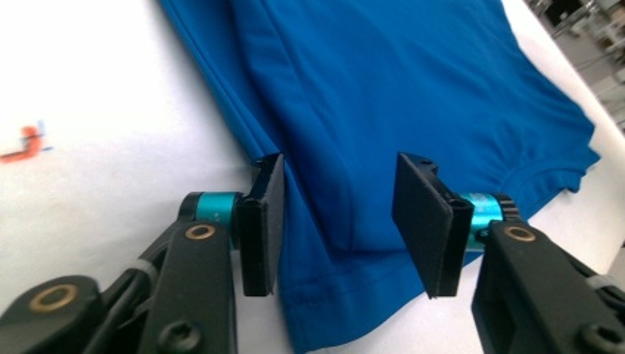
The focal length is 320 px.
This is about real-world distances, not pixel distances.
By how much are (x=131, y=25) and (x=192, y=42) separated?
0.84 inches

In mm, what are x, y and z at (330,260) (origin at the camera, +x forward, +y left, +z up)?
(100, -6, -26)

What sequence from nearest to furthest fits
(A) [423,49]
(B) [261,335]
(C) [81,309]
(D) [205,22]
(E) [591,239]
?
(C) [81,309] → (B) [261,335] → (D) [205,22] → (A) [423,49] → (E) [591,239]

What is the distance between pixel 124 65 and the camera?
0.104 m

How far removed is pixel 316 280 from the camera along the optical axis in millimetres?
93

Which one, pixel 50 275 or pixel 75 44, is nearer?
pixel 50 275

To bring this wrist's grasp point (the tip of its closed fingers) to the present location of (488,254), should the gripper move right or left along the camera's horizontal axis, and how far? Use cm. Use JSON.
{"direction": "right", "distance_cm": 2.8}

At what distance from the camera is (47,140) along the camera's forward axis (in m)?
0.083

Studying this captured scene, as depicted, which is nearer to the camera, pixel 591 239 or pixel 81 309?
pixel 81 309

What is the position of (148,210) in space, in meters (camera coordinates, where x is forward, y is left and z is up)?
(0.088, 0.045, -0.009)

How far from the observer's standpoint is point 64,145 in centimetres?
8.4

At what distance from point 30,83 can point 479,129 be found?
220 mm

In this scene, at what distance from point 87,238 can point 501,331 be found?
96 millimetres

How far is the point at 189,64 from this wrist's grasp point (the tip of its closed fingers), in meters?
0.073

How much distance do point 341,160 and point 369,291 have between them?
4.3 centimetres

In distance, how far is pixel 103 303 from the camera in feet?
0.178

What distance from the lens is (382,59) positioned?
0.177 meters

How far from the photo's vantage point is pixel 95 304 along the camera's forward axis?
51 mm

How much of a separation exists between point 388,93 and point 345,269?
104 millimetres

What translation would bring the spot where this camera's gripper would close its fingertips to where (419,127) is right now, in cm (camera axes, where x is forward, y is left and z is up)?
(6.0, -4.8, 3.3)

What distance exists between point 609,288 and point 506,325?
0.020 m

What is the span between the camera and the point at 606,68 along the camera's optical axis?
2791mm

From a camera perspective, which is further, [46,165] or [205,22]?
[205,22]

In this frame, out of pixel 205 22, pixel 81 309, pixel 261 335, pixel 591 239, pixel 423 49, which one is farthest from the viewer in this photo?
pixel 591 239

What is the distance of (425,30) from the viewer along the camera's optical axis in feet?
0.742

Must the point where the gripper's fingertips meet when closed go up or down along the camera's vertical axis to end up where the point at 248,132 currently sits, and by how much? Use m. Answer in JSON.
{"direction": "up", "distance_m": 0.020}

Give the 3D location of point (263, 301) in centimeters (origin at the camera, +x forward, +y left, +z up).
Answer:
(9.0, 1.3, -3.5)
